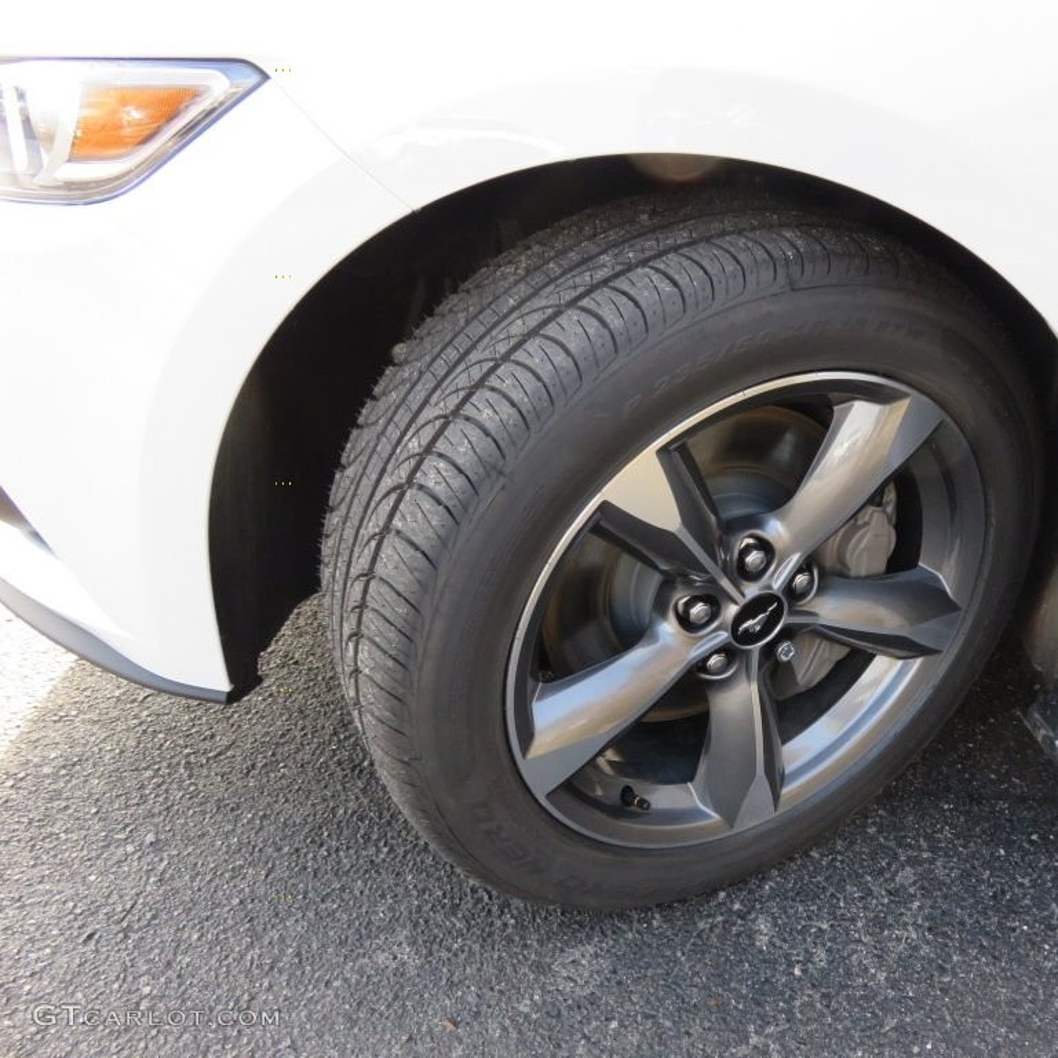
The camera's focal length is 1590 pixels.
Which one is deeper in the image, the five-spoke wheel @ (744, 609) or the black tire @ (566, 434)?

The five-spoke wheel.

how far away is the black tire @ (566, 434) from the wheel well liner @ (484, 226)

0.25 m.

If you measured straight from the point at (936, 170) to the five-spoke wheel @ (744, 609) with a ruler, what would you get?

0.45 m.

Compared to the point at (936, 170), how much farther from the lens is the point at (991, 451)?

0.24 m.

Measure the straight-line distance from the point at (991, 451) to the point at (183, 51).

0.76 m.

